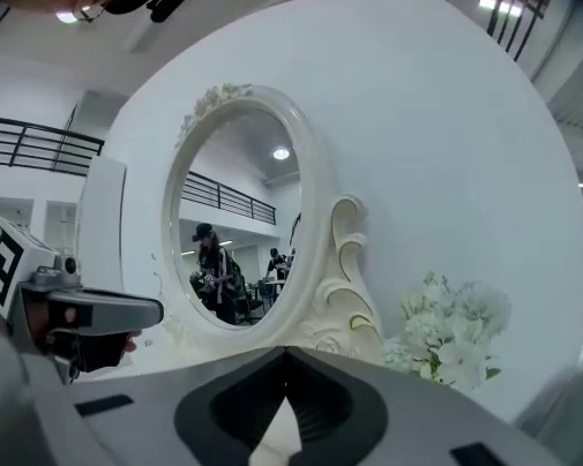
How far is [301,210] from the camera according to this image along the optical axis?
28.5cm

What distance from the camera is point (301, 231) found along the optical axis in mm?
280

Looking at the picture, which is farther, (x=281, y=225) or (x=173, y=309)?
(x=173, y=309)

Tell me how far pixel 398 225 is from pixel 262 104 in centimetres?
36.9

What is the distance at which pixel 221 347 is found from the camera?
325 mm

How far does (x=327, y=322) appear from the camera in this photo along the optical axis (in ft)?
0.806

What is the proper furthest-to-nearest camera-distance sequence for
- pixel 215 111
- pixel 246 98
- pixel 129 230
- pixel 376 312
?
pixel 129 230
pixel 215 111
pixel 246 98
pixel 376 312

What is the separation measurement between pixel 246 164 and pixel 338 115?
0.772 ft

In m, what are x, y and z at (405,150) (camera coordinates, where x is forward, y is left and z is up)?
(0.256, -0.188, 0.142)

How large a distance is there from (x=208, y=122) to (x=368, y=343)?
25.83 inches

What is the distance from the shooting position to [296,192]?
325mm

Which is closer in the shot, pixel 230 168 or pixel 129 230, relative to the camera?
pixel 230 168

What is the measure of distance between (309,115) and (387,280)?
33.5 centimetres

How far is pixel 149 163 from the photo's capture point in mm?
639

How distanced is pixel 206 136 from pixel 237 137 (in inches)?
5.48

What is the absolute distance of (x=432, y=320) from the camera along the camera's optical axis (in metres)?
0.137

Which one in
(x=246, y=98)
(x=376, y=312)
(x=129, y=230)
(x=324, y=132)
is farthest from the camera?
(x=129, y=230)

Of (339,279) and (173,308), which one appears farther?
(173,308)

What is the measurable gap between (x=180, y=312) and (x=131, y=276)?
0.546 m

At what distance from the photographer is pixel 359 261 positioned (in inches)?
10.06

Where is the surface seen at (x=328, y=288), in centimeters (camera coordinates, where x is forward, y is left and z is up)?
(24.8, -5.6, -8.2)

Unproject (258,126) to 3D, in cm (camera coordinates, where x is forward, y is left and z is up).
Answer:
(39.6, 7.8, 26.1)

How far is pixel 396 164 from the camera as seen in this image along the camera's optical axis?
25.8cm
